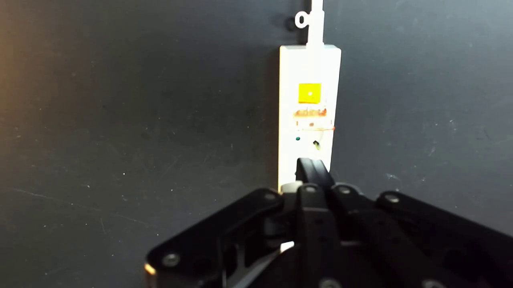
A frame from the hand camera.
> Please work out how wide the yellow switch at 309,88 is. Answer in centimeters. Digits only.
2.0
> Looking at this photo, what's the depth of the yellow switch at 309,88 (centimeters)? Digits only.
27.5
